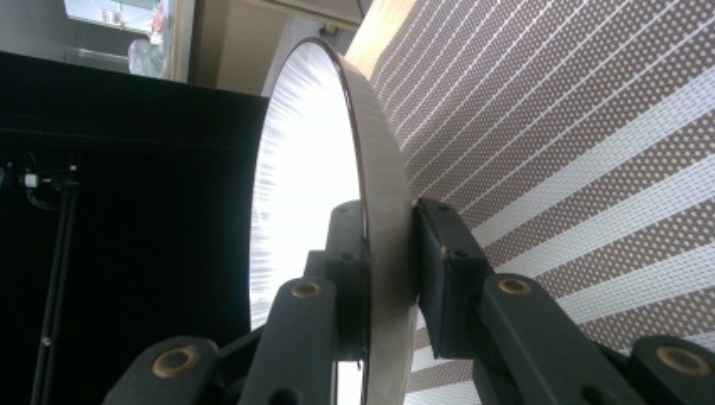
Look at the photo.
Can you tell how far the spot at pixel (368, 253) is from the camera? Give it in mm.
approx. 81 millimeters
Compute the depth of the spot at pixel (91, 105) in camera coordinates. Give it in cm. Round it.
approx. 121 centimeters
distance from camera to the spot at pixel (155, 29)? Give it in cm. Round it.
approx. 152 centimeters
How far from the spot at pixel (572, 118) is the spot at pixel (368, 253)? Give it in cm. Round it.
approx. 12 centimeters
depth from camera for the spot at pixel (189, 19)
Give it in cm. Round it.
approx. 130 centimeters
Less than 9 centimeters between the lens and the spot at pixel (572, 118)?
no
